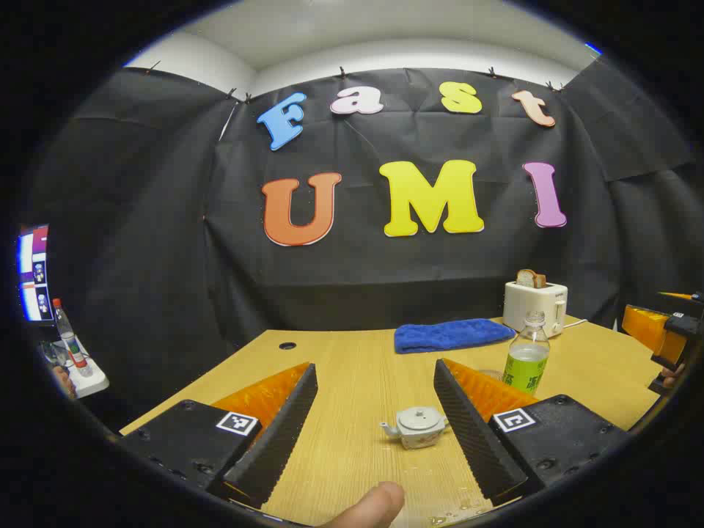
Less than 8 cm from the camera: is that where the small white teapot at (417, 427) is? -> Nope.
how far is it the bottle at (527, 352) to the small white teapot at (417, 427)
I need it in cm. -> 16.3 cm.
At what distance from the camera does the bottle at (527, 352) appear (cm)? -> 20.3 cm.
